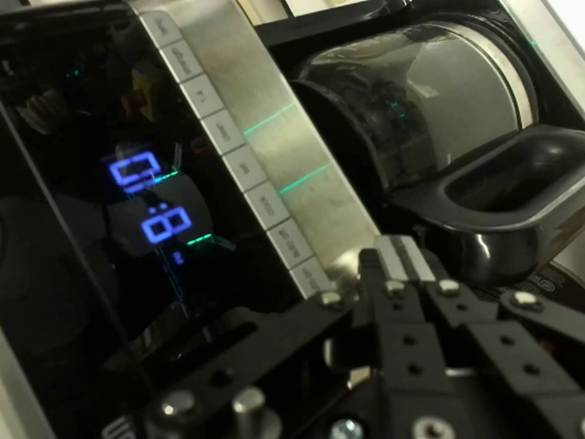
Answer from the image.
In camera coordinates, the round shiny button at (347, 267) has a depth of 16 centimetres.
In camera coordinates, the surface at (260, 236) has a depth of 16 centimetres.
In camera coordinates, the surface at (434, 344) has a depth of 9 centimetres.
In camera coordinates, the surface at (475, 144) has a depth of 24 centimetres.
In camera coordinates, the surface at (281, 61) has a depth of 27 centimetres.
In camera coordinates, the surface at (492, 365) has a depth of 9 centimetres.
